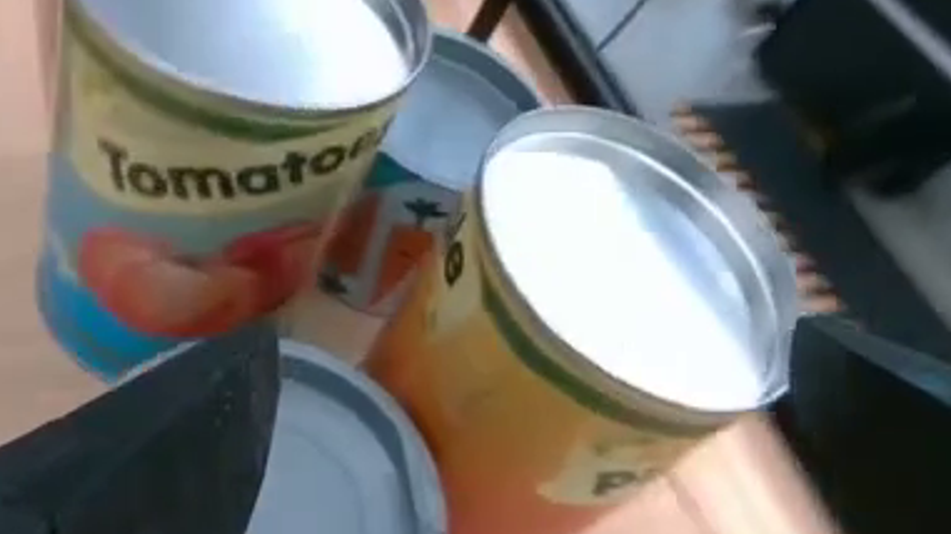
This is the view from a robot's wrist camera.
In the gripper frame, the vertical correction needed to align with the Tomato can seen at (240,11) is 3.7 centimetres up.
The distance separating the orange pineapple can seen at (585,340) from the fingertips is 2.5 centimetres.
The Tomato can seen at (240,11) lies ahead of the gripper tips, along the gripper axis, by 5.5 centimetres.
Compared with the jaws, the Tomato can seen at (240,11) is off to the left.
